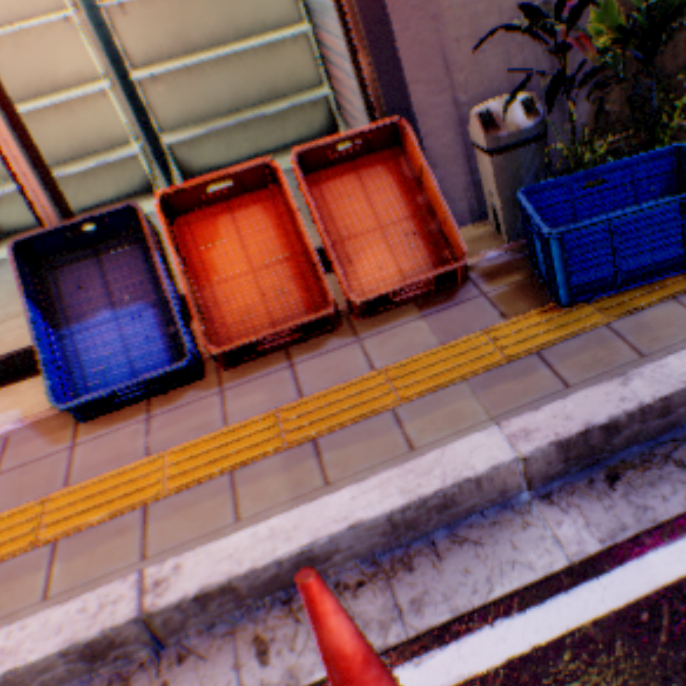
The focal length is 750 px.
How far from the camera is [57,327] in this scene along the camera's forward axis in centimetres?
411

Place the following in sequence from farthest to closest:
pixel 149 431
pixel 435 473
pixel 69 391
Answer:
pixel 69 391, pixel 149 431, pixel 435 473

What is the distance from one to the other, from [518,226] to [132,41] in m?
3.97

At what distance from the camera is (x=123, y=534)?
305cm

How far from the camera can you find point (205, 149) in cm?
704

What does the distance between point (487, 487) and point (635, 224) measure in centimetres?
143

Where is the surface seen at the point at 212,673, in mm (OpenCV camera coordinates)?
(-403, 1093, 2570)

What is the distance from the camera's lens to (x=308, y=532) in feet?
8.86

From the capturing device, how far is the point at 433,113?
428 cm

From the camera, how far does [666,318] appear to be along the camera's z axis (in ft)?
10.1

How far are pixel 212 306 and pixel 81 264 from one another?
719mm

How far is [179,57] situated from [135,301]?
3368 millimetres

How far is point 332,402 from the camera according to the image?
132 inches

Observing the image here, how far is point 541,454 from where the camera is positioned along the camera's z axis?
2.67m

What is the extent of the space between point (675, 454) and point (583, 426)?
38 centimetres

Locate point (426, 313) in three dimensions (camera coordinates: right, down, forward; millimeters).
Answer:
(449, -143, 3807)

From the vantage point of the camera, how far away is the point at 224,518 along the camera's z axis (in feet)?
9.62

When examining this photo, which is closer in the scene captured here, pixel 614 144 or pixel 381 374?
pixel 381 374

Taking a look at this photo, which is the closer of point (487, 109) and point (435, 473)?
point (435, 473)

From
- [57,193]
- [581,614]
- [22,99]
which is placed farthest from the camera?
[22,99]

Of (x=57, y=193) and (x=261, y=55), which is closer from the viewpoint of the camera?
(x=57, y=193)

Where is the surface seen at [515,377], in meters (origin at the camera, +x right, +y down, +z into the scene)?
(0.74, 0.15, 3.09)

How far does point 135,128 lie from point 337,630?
19.7 ft
